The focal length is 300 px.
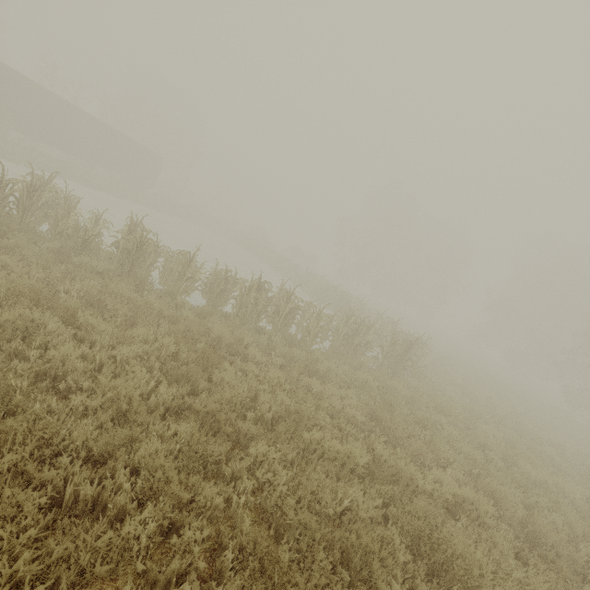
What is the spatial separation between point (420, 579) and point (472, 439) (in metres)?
6.45

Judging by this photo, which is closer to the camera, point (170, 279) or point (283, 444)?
point (283, 444)

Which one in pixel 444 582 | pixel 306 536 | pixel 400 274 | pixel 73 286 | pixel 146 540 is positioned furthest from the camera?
pixel 400 274

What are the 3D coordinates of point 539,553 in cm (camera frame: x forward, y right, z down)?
(492, 408, 431)

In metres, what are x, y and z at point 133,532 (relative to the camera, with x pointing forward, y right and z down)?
(2.51, -1.38, 2.02)

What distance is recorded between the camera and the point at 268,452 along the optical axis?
442 cm

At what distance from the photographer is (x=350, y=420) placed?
6.43 meters

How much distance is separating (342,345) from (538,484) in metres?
6.69

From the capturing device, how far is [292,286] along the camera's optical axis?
2555cm

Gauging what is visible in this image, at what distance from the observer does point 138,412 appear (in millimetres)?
3863

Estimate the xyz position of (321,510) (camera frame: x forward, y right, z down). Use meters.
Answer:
(3.95, 0.35, 2.88)

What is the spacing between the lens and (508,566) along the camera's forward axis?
4105mm

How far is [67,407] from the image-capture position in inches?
147

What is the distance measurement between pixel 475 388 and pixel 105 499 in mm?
17551

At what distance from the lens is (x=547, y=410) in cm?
1980

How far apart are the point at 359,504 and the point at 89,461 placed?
11.3ft

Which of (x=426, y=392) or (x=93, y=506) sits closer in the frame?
(x=93, y=506)

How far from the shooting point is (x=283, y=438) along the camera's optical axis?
15.6 feet

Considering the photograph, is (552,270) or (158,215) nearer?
(158,215)

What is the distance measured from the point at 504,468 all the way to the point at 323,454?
19.6 ft

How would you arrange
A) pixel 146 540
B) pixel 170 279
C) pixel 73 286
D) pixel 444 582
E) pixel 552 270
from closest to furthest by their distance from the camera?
pixel 146 540
pixel 444 582
pixel 73 286
pixel 170 279
pixel 552 270

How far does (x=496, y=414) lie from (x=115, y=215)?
25.4 meters
